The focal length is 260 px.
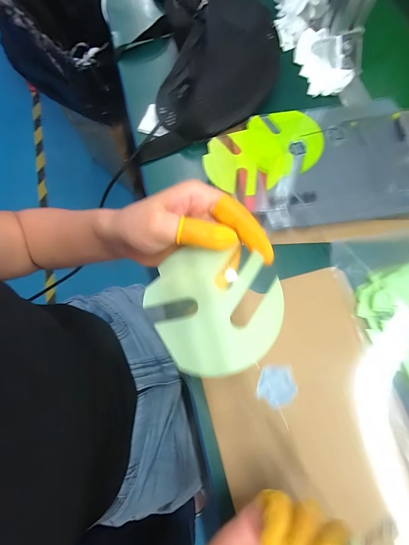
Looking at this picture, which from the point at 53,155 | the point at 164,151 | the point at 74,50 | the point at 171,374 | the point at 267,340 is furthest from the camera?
the point at 53,155

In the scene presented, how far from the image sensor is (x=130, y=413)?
0.338 meters

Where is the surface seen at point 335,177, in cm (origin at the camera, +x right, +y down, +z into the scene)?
(15.5, -11.2, 31.1)

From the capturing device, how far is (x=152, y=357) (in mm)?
405

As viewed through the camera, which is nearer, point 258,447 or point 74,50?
point 258,447

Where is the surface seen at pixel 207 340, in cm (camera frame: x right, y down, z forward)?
(0.2, 4.6, 17.8)

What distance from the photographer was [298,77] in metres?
0.391

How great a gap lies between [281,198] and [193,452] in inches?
15.32

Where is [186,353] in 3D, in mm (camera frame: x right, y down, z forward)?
(-12, 54, 175)

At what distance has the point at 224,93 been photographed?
336 millimetres

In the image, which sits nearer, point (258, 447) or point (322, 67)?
point (258, 447)

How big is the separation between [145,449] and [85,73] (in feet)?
2.753

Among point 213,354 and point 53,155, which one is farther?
point 53,155

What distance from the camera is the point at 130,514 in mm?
383

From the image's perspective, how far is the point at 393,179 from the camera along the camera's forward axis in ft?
0.998

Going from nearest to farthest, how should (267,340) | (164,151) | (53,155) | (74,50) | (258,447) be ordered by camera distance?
(267,340), (258,447), (164,151), (74,50), (53,155)

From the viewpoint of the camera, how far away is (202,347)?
177mm

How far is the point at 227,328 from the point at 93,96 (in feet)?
2.663

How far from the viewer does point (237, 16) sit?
0.341 m

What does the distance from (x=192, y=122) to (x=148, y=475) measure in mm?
489

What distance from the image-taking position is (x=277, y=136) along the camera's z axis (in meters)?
0.331

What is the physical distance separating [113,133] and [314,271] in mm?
766

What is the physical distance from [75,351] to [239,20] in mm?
468
